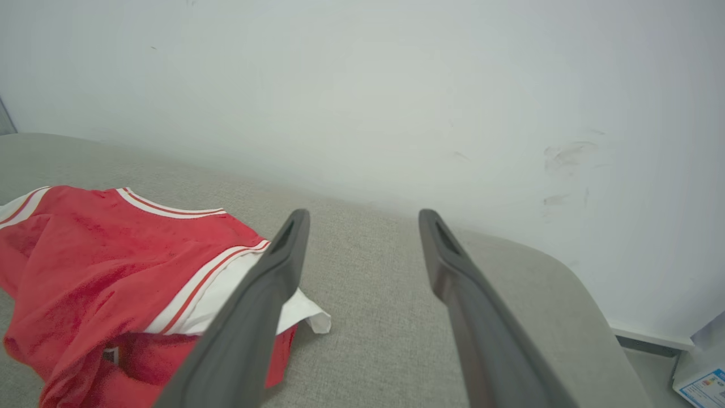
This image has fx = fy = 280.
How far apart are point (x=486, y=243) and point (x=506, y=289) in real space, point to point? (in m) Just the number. 0.096
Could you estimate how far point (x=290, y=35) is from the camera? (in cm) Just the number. 49.1
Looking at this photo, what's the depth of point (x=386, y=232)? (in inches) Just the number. 15.8
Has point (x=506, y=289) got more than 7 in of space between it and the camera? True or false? true
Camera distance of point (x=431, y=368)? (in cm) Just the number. 24.7
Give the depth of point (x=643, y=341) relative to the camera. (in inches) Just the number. 26.7
